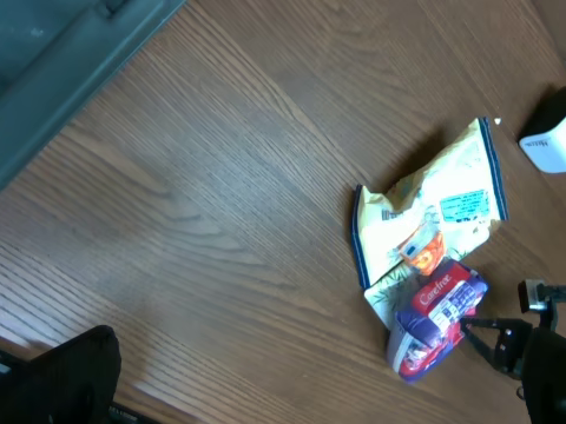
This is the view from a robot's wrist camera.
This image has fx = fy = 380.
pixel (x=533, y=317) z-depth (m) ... 0.600
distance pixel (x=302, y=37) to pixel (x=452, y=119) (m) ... 0.236
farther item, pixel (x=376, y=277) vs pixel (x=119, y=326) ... pixel (x=376, y=277)
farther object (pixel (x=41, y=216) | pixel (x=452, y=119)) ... pixel (x=452, y=119)
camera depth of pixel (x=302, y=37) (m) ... 0.425
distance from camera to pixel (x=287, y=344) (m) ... 0.464
